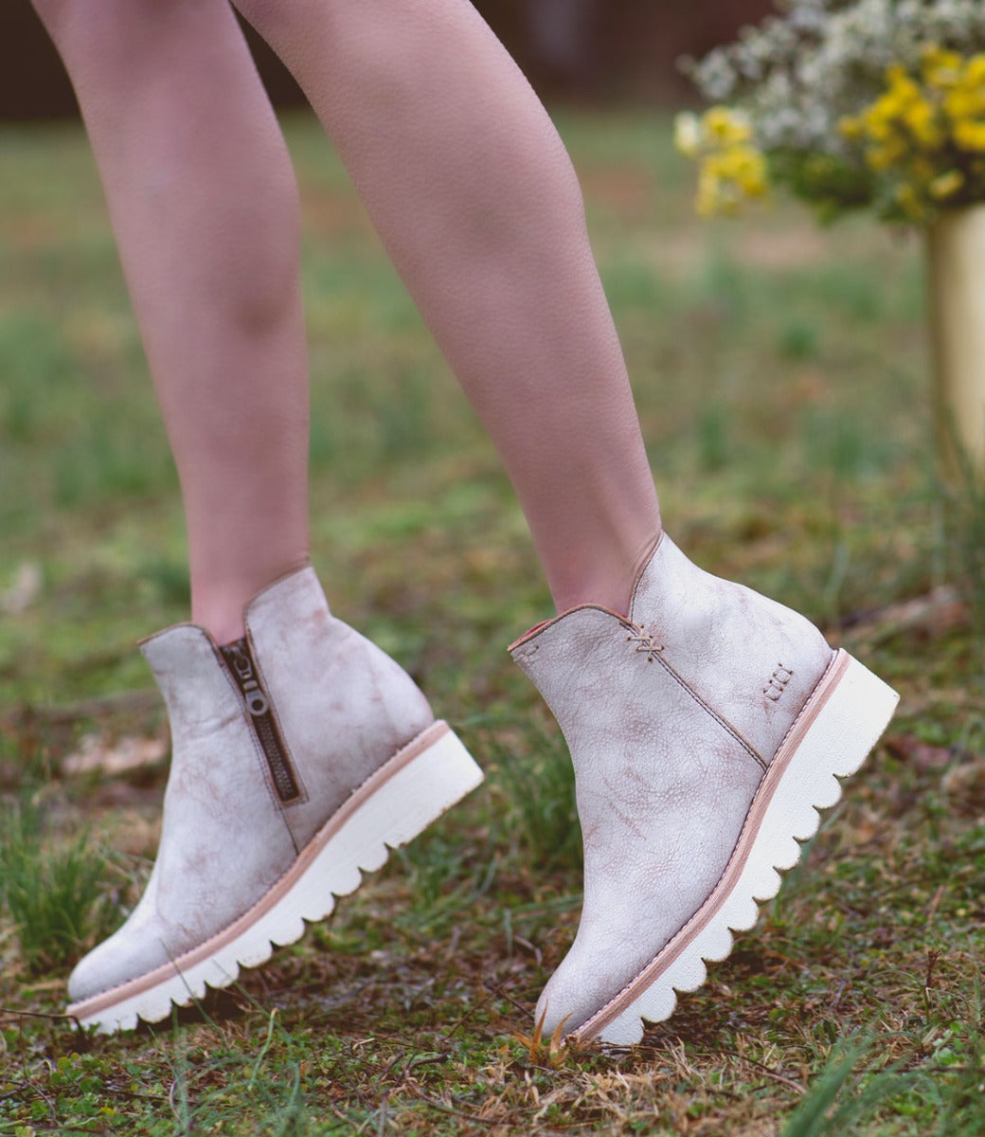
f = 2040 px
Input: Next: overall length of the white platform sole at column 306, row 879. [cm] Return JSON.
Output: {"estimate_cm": 24.9}
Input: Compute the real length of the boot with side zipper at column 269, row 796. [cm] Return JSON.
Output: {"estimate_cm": 25.1}
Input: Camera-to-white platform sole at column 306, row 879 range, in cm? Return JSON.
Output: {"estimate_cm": 111.3}
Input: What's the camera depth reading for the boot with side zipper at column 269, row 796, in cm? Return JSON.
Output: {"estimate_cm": 112.4}
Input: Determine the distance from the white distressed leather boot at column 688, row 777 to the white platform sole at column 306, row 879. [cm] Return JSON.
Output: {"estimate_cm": 22.6}
